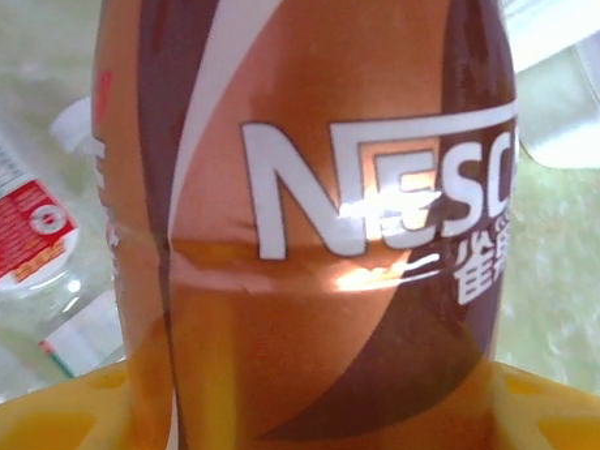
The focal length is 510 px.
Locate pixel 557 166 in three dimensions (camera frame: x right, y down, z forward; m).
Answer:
(0.266, -0.061, 0.519)

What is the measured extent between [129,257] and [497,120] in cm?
4.7

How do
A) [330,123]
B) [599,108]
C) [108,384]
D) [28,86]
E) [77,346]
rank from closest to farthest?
[330,123], [108,384], [77,346], [28,86], [599,108]

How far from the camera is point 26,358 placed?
21.9 centimetres

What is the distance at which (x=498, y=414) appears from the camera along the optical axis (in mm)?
78

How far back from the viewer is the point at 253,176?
0.05 metres

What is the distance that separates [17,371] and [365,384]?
19.9cm

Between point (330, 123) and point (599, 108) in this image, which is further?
point (599, 108)

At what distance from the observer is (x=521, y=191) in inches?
19.18

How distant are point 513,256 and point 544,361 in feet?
0.30

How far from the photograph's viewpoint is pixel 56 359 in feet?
0.76

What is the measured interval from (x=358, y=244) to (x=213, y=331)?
0.02 m

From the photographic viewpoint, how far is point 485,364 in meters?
0.07

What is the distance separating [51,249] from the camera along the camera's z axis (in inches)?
8.63

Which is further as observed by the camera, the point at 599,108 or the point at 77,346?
the point at 599,108

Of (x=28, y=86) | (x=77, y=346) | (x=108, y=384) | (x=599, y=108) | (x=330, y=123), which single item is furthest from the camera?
(x=599, y=108)

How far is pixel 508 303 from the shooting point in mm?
436

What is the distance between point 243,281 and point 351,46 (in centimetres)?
2.7

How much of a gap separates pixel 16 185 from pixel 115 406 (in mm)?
181

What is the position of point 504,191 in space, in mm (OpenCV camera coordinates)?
(26, -4, 64)

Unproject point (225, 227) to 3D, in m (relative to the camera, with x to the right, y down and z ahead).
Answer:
(-0.008, 0.000, 0.056)

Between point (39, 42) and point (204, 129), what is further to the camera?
point (39, 42)

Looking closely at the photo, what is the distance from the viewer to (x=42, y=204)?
22.3 centimetres
